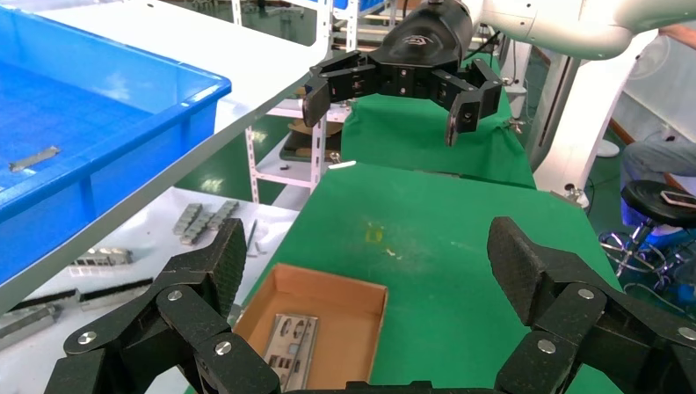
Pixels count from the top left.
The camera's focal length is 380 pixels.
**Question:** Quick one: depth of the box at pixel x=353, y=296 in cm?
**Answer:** About 58.1 cm from the camera.

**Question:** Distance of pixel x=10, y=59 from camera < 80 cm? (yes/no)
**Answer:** Yes.

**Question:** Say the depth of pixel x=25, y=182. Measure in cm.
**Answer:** The camera is 22.8 cm from pixel x=25, y=182.

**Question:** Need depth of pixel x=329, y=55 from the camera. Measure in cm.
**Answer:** 77.0 cm from the camera.

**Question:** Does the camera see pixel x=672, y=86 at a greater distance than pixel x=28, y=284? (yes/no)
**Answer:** Yes.

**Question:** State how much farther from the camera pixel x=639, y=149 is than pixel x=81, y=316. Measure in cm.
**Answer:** It's 137.1 cm farther away.

